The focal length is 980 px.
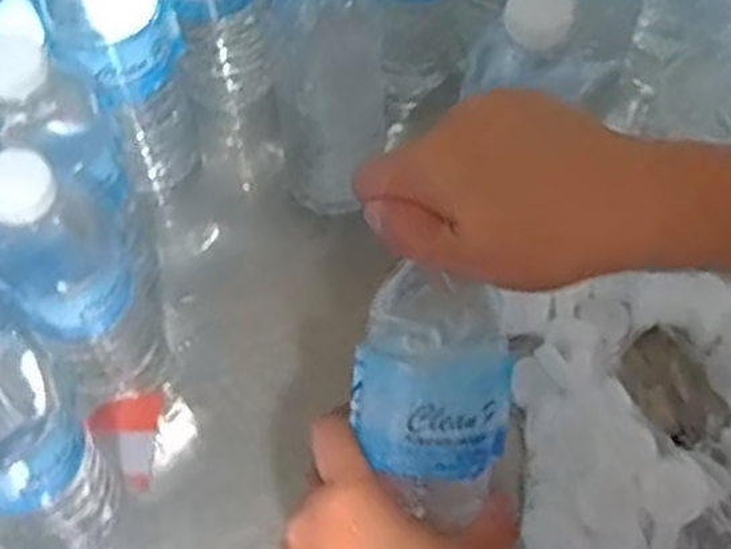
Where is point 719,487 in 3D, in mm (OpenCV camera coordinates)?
(193, 116, 531)

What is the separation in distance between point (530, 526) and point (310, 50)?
27.6cm

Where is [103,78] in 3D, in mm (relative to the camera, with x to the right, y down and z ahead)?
(-141, -106, 536)

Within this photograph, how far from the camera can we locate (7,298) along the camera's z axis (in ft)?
1.520

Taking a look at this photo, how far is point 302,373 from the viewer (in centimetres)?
59.3

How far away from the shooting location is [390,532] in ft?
1.251

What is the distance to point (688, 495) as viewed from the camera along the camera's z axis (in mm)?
519

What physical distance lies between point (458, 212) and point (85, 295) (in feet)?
0.689

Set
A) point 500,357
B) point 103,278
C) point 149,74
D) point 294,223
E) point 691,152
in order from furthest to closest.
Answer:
point 294,223 → point 149,74 → point 103,278 → point 500,357 → point 691,152

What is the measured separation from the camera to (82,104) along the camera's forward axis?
52.1cm

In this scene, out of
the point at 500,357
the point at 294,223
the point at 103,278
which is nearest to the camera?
the point at 500,357

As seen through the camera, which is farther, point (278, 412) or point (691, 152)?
point (278, 412)

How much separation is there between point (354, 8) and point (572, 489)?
0.275 meters

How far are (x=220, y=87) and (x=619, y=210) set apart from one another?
0.382m

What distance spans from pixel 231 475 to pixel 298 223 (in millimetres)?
164

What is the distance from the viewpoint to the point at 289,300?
611mm

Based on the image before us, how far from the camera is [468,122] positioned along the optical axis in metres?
0.367

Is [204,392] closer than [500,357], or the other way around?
[500,357]

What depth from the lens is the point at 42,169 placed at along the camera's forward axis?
1.391 feet

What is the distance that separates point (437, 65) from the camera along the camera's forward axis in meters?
0.692

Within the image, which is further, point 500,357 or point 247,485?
point 247,485

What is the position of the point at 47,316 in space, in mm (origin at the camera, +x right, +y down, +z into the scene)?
(-152, 20, 473)
